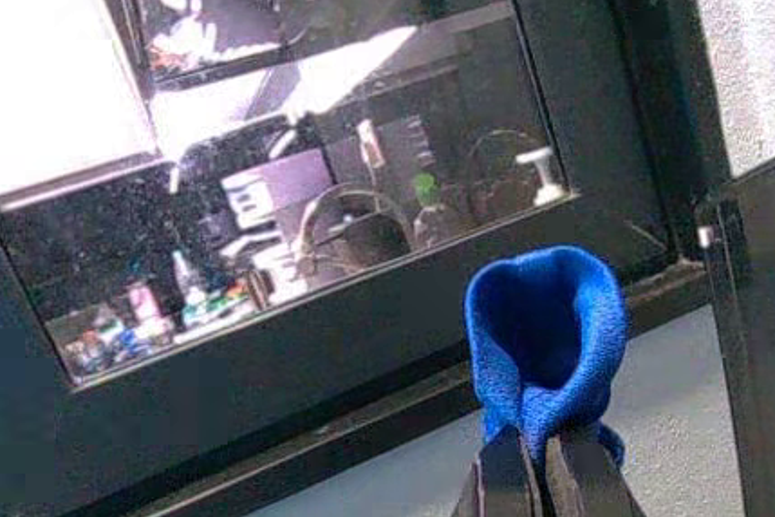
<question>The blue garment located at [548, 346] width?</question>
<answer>~2.4 cm</answer>
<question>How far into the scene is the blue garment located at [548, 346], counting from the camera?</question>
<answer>~11.9 cm</answer>
